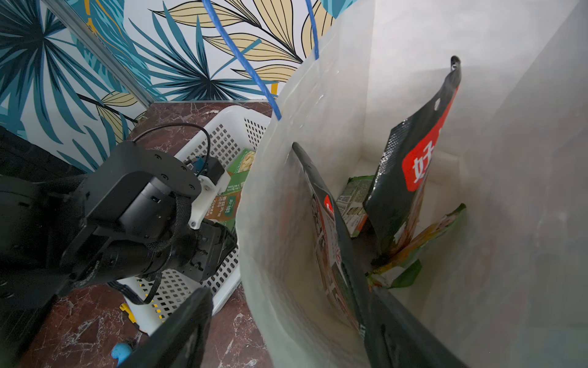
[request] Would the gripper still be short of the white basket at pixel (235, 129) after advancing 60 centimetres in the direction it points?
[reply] no
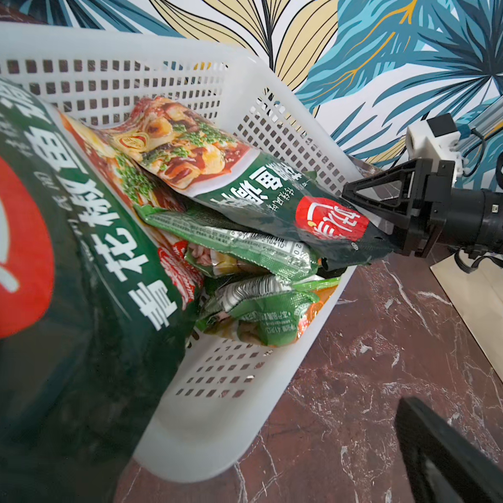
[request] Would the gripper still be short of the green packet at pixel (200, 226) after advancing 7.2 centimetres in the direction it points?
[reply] yes
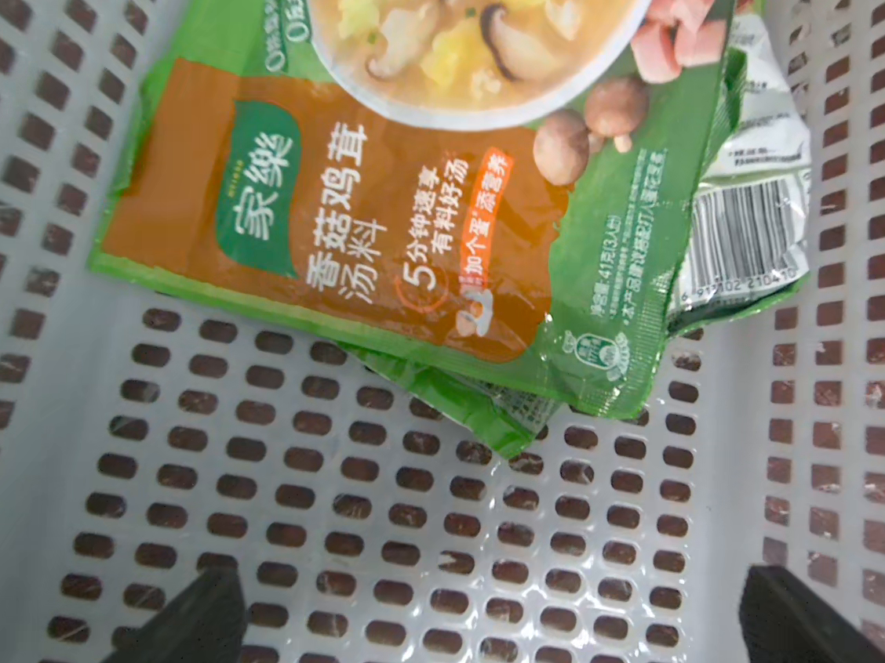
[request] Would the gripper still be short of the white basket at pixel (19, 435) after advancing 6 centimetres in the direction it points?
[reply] no
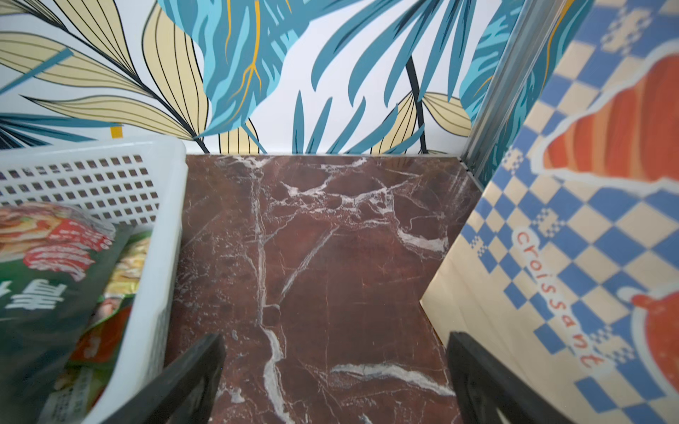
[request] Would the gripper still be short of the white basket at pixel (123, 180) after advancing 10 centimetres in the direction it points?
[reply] yes
